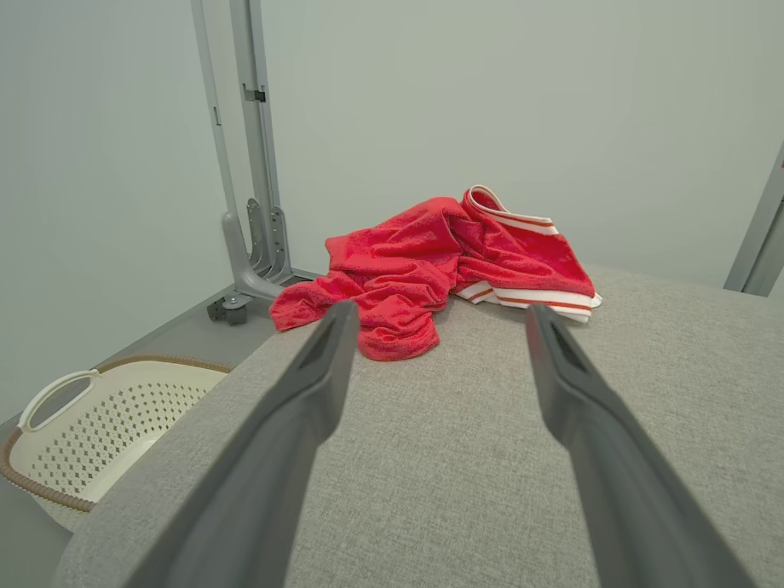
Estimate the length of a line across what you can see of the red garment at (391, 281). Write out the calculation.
Real size ≈ 28.4 cm
Edges: (271, 306), (568, 246)
Size in the image = sqrt((568 - 271)^2 + (306 - 246)^2) = 303 px
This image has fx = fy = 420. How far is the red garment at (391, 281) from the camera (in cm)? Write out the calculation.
Distance = focal length * real size / size in the image = 420 * 28.4 / 303 = 39.4 cm
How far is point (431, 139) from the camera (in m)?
0.819
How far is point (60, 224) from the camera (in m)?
0.609
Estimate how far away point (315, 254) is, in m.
1.047
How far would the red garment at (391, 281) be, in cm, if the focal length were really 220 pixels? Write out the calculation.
Distance = focal length * real size / size in the image = 220 * 28.4 / 303 = 20.6 cm
